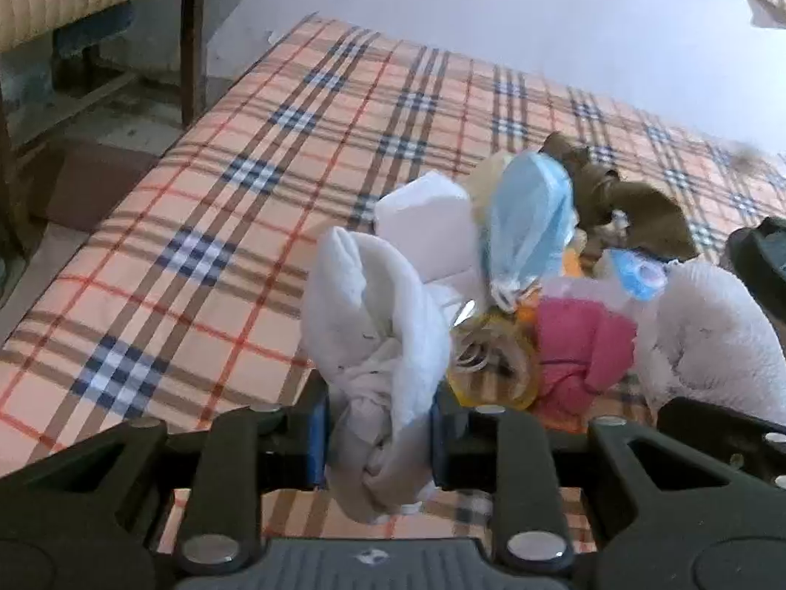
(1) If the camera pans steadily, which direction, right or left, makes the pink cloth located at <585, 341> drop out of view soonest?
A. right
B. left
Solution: B.
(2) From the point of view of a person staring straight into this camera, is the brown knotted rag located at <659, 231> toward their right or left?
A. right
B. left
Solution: B.
